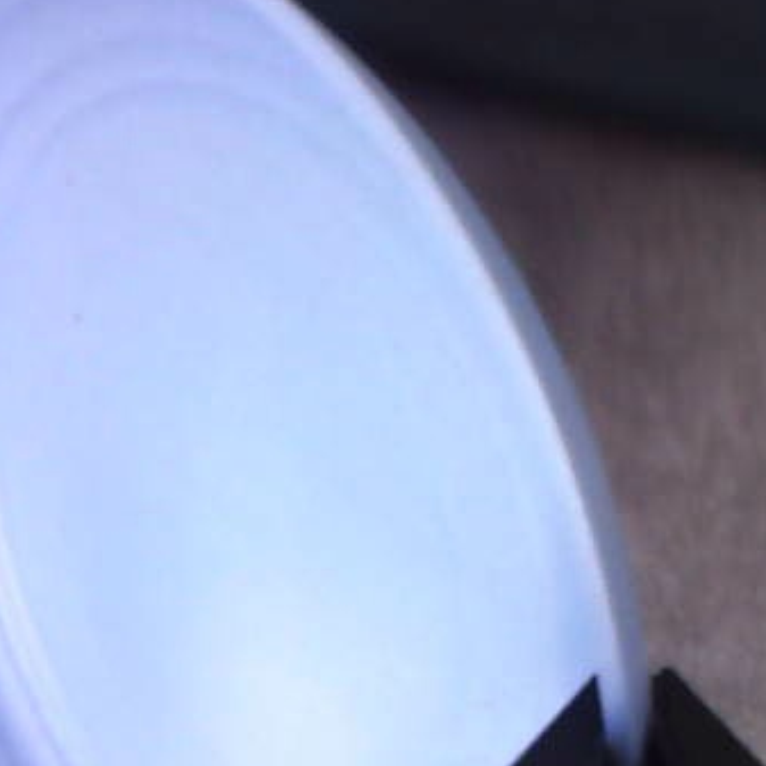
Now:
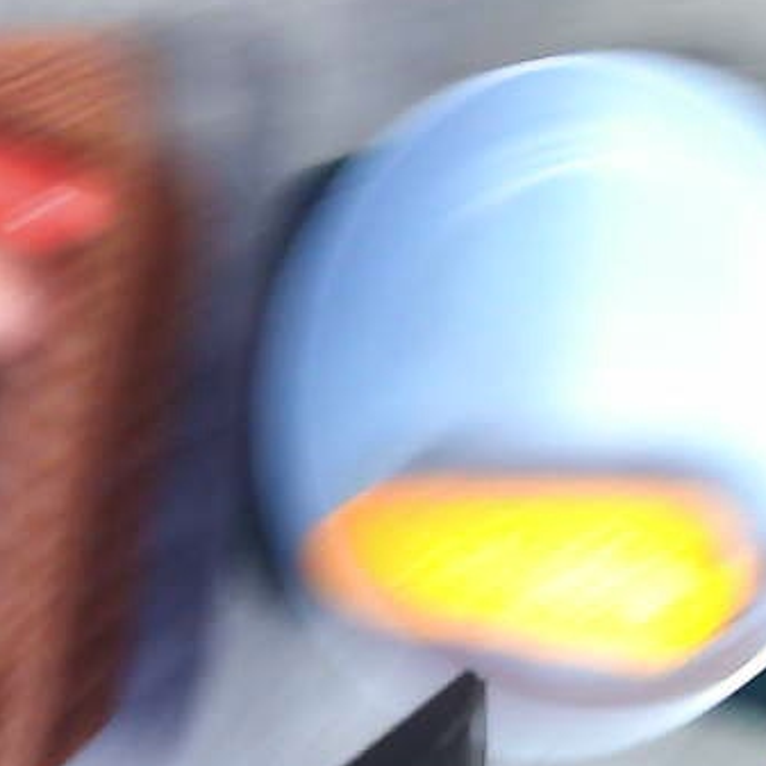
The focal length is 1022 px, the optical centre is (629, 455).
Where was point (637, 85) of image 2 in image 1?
out of view
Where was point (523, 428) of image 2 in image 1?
out of view
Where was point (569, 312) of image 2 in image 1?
out of view
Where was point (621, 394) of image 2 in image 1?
out of view
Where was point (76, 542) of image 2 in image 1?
out of view
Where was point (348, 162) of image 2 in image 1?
out of view
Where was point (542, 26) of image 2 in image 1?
out of view
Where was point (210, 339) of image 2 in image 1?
out of view
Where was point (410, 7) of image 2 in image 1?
out of view
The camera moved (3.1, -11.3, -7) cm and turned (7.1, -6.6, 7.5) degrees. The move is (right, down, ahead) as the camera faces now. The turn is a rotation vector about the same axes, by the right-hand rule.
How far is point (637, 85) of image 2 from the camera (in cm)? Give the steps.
Match in image 1: out of view, so can't triangulate
Depth by eye ≈ 28.7 cm
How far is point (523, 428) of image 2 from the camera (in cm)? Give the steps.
Match in image 1: out of view, so can't triangulate
Depth by eye ≈ 32.6 cm
